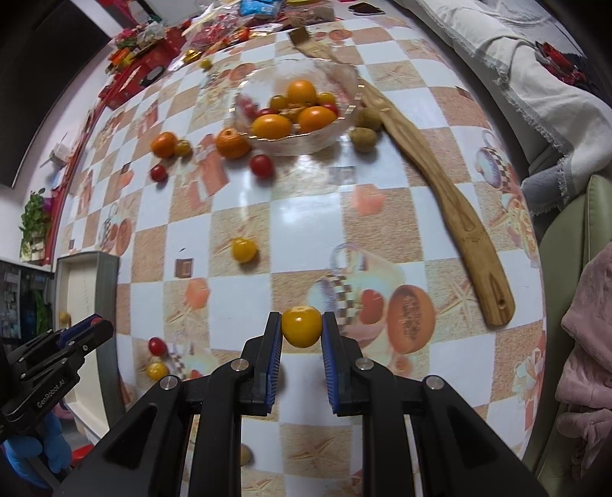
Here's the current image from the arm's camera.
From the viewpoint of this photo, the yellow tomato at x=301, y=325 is 3.9 inches away.
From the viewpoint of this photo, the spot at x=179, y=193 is 9.4 inches away.
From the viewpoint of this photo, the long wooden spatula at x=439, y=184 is 6.5 inches away.
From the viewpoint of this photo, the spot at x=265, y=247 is 7.9 inches away.
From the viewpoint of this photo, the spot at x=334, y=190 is 7.8 inches away.
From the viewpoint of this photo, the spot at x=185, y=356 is 7.9 inches away.
